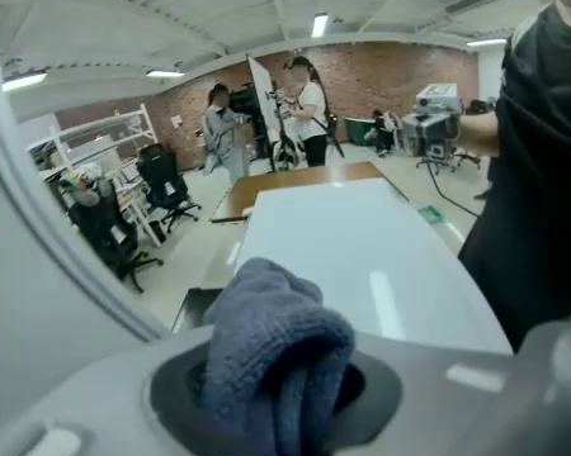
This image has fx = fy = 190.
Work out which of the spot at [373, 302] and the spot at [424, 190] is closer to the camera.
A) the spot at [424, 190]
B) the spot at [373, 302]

B

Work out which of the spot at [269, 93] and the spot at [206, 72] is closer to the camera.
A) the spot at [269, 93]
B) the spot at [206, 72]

A

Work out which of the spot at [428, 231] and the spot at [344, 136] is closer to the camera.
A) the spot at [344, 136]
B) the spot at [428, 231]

B

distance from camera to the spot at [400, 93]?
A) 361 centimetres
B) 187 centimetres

A

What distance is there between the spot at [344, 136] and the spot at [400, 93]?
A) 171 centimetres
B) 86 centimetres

A

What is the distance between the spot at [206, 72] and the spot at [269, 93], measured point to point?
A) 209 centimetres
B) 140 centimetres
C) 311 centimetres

C

